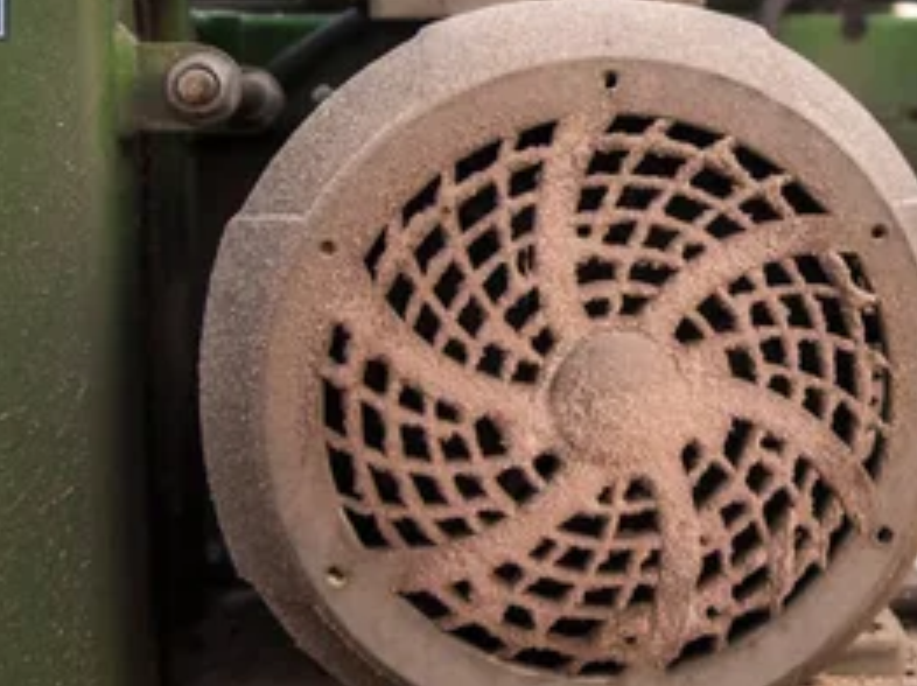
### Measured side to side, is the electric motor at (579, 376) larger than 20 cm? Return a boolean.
True

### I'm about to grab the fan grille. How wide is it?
20 cm.

